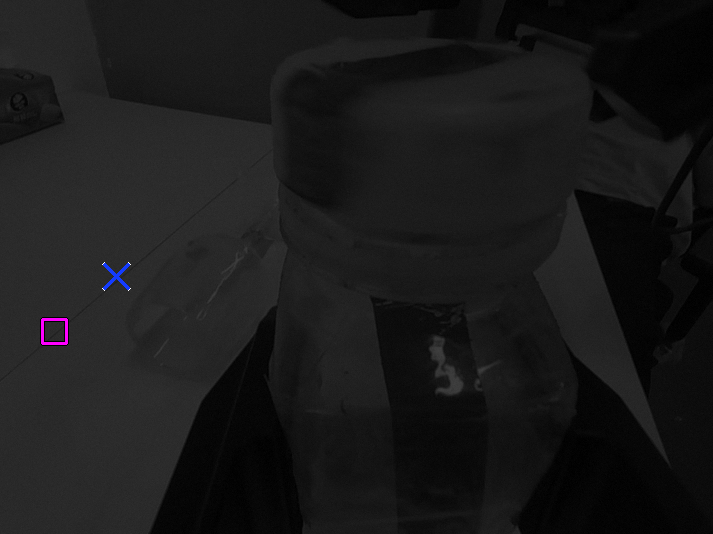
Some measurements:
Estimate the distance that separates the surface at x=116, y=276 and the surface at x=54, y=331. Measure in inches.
2.4 inches
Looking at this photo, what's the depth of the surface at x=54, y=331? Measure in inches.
11.4 inches
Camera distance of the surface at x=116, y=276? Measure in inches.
13.3 inches
